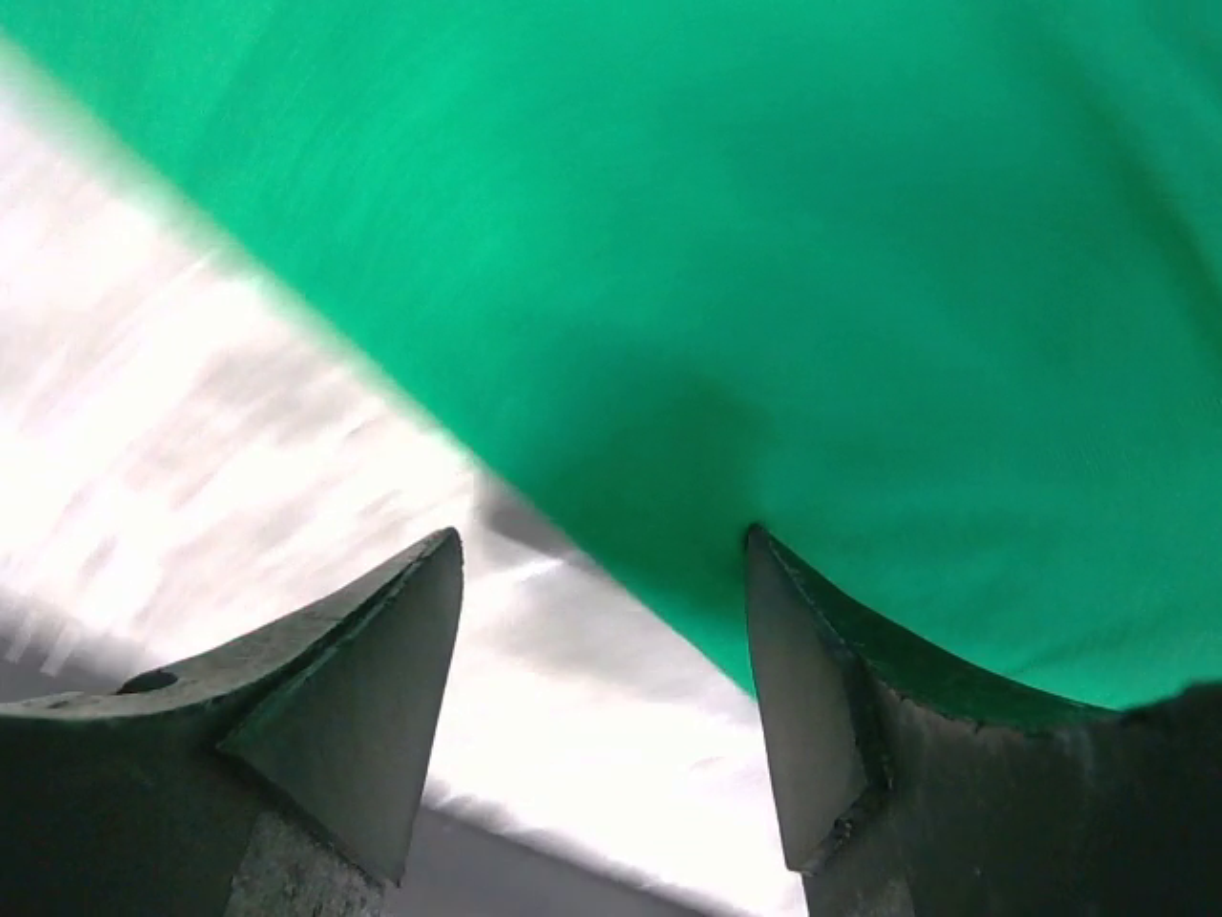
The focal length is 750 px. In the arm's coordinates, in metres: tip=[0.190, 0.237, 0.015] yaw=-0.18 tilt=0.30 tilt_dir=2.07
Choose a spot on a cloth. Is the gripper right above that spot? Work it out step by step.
Cloth: pixel (854, 277)
Going straight down, the gripper lands at: (607, 525)
Error right in the picture ≈ 0.041 m
Error up in the picture ≈ 0.056 m
Picture right, in the arm's axes = (cos(yaw), sin(yaw)) = (cos(-0.18), sin(-0.18)) = (0.984, -0.179)
Picture up, in the arm's axes = (-sin(yaw), cos(yaw)) = (0.179, 0.984)
Move = error right * picture right + error up * picture up = 0.041 * (0.984, -0.179) + 0.056 * (0.179, 0.984) = (0.050, 0.048) m
Target = tip + move = (0.190, 0.237) + (0.050, 0.048) = (0.240, 0.285) m
Distance to move = sqrt(0.050^2 + 0.048^2) = 0.069 m
Lined up (within 0.02 m)? 0.069 >= 0.02, so no
